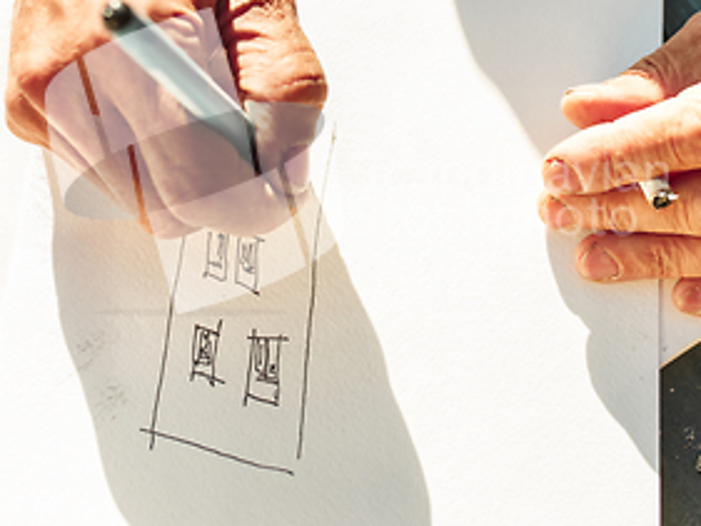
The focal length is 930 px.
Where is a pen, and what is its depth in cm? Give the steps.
Position in the image: (183, 78)
Edges: (108, 6), (260, 168)
Size in the image = √((260 - 108)² + (168 - 6)²) = 222 px
Physical size ≈ 9.0 cm
Depth = focal length × physical size / size in the image = 930 × 9.0 / 222 = 37.7 cm
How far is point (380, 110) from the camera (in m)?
0.498
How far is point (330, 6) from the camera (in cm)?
51.8
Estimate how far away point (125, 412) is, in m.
0.443
